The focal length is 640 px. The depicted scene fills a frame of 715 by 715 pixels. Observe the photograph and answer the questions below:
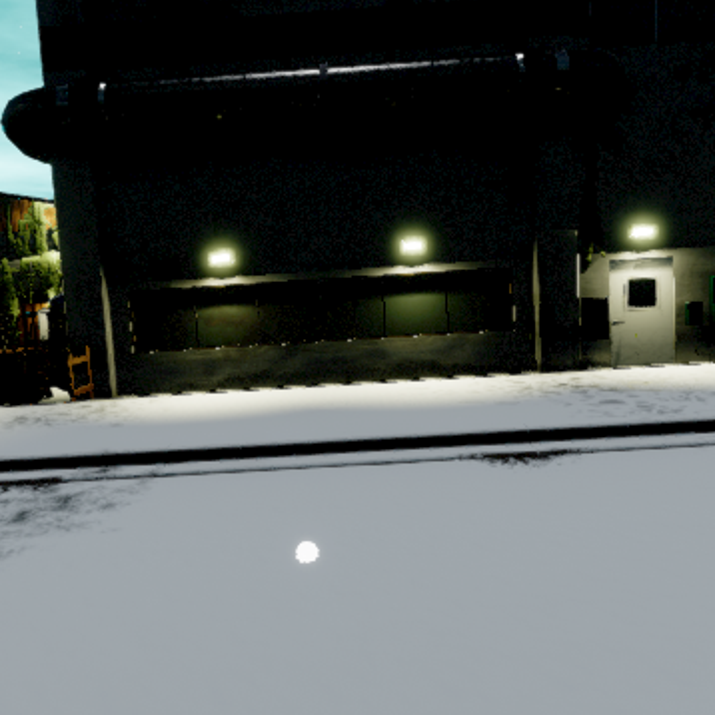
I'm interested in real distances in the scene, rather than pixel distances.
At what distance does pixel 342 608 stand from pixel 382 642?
55cm

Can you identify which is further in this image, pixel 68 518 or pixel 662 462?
pixel 662 462

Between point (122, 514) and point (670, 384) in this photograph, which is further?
point (670, 384)

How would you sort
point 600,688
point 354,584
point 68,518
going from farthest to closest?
1. point 68,518
2. point 354,584
3. point 600,688

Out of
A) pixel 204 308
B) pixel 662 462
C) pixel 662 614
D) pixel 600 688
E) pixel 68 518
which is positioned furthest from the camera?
pixel 204 308

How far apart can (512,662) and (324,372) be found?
11.5 meters

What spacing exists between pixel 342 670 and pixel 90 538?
3506 mm

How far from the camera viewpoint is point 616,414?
9549 millimetres

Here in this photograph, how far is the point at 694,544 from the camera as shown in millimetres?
5473

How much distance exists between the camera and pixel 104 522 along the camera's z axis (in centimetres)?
673

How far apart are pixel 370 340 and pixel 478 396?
4059 millimetres

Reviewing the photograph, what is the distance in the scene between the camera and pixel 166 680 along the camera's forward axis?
12.6ft

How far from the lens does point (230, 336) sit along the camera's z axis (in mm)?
15181

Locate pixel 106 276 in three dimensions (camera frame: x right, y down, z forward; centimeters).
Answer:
(-595, -191, 1486)

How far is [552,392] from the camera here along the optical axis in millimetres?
11708

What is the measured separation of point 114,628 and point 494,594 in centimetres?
273

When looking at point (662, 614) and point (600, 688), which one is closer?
point (600, 688)

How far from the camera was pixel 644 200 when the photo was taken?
589 inches

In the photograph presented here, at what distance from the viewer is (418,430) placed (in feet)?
29.5

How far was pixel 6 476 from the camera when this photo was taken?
337 inches

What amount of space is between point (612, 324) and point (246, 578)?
12.5m

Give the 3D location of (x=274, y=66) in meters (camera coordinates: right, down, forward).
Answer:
(-1.93, -6.67, 14.48)

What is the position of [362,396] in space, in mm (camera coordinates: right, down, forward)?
(73, 757, 12482)
